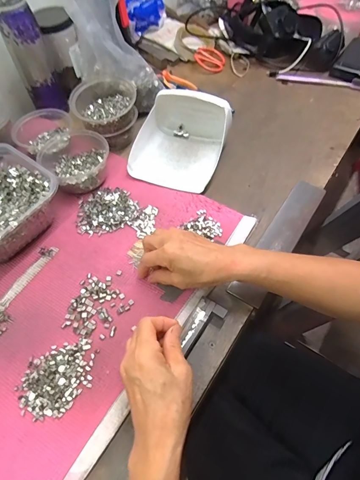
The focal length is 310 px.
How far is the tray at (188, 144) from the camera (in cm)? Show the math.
Edge pixels: (196, 91), (164, 187)
Physical span ~ 17.9 cm
Span in the image = sqrt((196 - 164)**2 + (187 - 91)**2) = 101 px
Distance = focal length * physical span / span in the image = 310 * 17.9 / 101 = 54.9 cm
